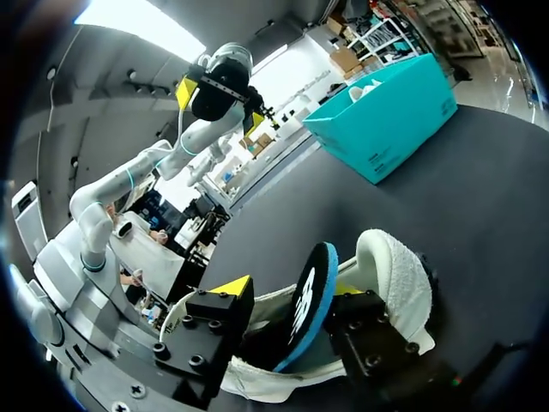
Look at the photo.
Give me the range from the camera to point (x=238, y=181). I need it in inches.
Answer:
173.7 inches.
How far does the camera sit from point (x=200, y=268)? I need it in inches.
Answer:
50.5 inches.
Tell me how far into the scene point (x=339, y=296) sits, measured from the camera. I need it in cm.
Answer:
8.3 centimeters.
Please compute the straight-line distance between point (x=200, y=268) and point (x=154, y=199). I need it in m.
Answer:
1.817 meters.
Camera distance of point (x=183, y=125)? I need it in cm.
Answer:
405.7 centimeters.
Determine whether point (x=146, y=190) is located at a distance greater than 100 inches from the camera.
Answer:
Yes.
